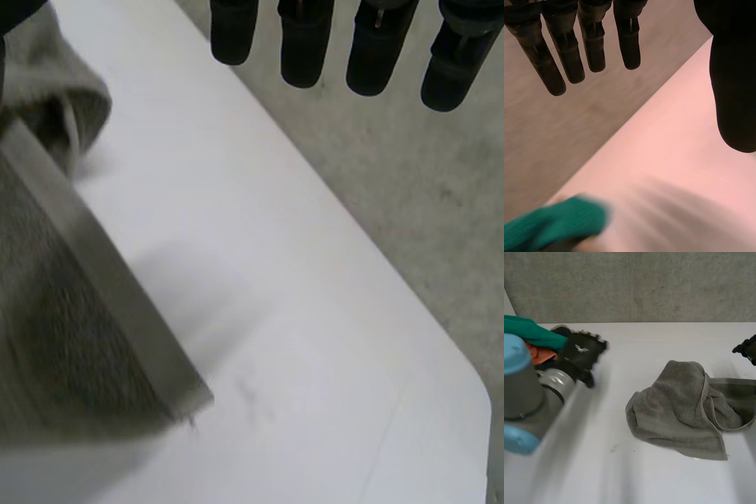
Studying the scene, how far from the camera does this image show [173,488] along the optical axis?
0.259 m

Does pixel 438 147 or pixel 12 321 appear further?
pixel 438 147

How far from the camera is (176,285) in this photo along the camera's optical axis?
1.152 ft

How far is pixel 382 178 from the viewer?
0.649m

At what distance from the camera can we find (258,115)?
654 mm

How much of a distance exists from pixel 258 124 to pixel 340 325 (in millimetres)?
287

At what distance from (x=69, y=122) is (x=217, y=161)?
249 millimetres

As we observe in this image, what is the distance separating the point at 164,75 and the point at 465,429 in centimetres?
48.5

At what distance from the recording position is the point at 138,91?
0.470 meters

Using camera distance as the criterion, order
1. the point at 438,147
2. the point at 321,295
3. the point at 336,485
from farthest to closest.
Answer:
the point at 438,147
the point at 321,295
the point at 336,485

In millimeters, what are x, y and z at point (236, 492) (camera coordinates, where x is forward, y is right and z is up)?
(286, -9, -139)

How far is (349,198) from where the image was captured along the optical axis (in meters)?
0.672

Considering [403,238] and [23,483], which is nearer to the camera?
[23,483]

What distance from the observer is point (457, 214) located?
0.622m

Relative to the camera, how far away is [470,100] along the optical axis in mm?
581

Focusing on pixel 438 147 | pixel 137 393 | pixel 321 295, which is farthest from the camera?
pixel 438 147

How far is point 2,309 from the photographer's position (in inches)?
8.71

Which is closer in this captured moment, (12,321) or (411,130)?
(12,321)

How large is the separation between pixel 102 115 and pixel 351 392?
0.961 ft

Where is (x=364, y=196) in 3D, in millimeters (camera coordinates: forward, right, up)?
(665, 144, 72)

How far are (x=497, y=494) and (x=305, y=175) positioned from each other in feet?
1.668

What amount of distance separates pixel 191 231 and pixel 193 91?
22.5 cm

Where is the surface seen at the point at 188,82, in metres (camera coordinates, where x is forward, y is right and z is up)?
(0.562, -0.072, 0.190)
